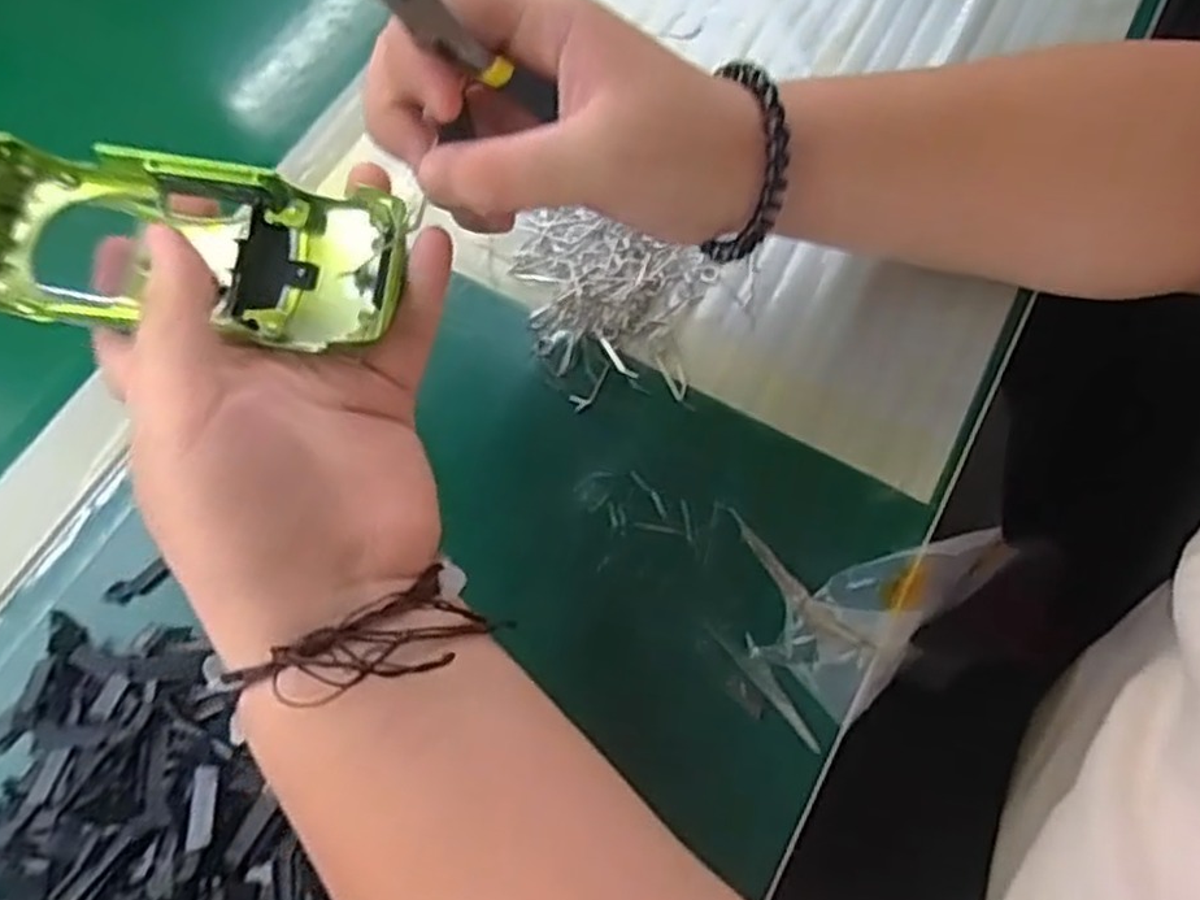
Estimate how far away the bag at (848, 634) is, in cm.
35.2
